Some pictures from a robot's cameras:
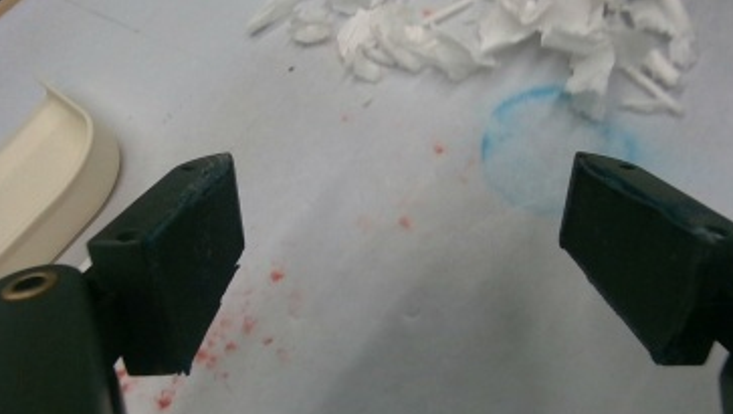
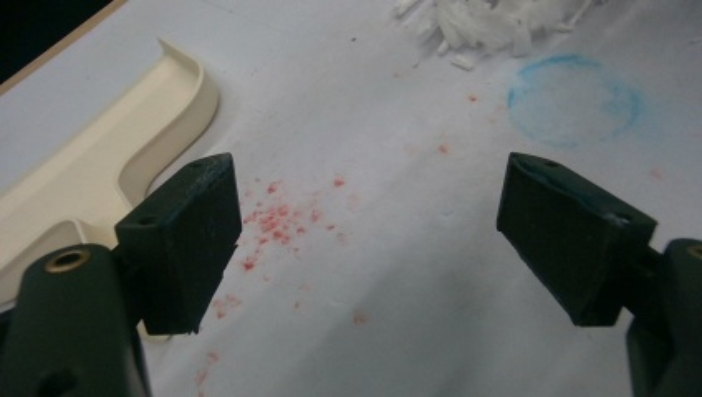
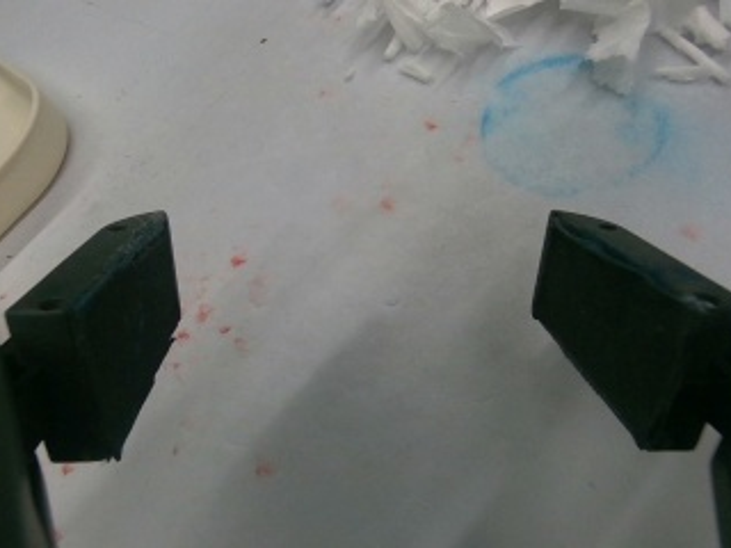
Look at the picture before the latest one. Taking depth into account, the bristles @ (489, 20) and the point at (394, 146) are 8 centimeters apart.
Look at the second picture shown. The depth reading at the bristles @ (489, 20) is 17 centimeters.
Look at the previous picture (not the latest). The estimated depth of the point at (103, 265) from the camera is 7 centimeters.
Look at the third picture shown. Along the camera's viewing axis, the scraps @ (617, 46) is 14 centimeters out.
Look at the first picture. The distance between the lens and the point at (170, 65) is 22 centimeters.
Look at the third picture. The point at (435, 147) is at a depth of 14 centimeters.
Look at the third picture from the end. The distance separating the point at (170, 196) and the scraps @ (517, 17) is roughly 13 centimeters.
